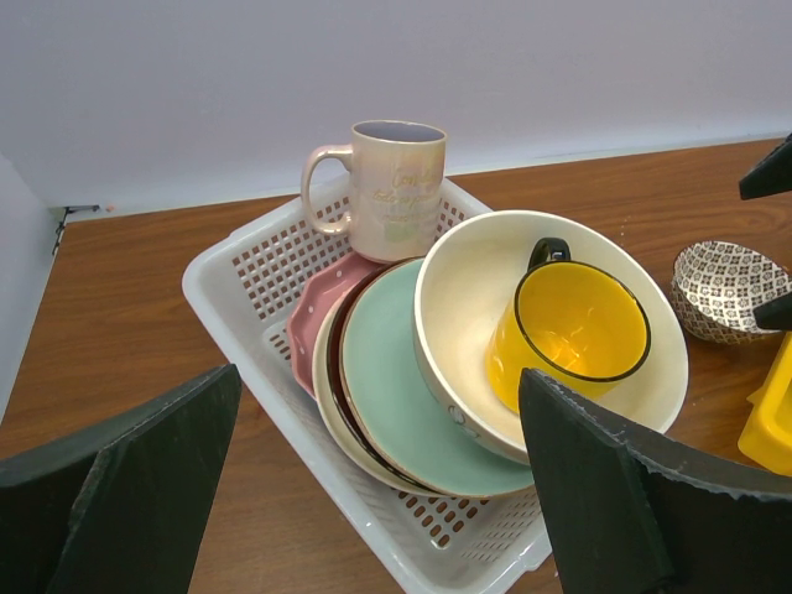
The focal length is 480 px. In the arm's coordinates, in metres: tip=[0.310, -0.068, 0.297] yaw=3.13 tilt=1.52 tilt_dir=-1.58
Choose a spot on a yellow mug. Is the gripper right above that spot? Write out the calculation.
Yellow mug: pixel (573, 324)
Spot straight below the gripper: (391, 530)
Offset right in the picture ≈ 0.133 m
Offset up in the picture ≈ 0.136 m
Picture right, in the arm's axes = (cos(yaw), sin(yaw)) = (cos(3.13), sin(3.13)) = (-1.000, 0.012)
Picture up, in the arm's axes = (-sin(yaw), cos(yaw)) = (-0.012, -1.000)
Move = offset right · picture right + offset up · picture up = 0.133 · (-1.000, 0.012) + 0.136 · (-0.012, -1.000) = (-0.135, -0.134) m
Goal = tip + move = (0.310, -0.068) + (-0.135, -0.134) = (0.175, -0.202) m
Distance to move = √((-0.135)² + (-0.134)²) = 0.190 m
Lined up (within 0.02 m)? 0.190 ≥ 0.02, so no
